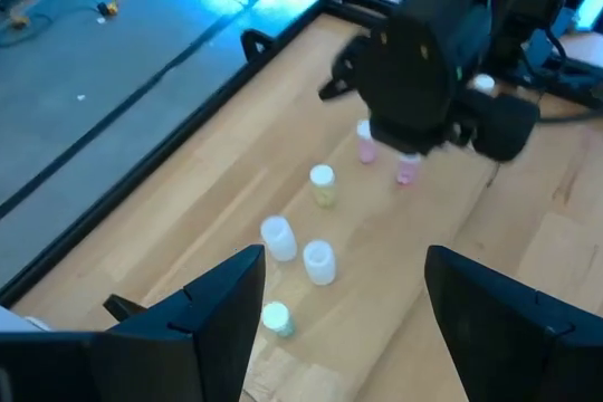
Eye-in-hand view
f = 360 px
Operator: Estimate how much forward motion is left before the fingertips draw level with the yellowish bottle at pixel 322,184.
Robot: About 30.7 centimetres.
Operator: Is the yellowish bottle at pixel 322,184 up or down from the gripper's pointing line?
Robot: Down.
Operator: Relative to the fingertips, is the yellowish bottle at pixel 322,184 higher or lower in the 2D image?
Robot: Higher.
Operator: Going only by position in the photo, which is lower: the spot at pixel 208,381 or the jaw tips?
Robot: The spot at pixel 208,381.
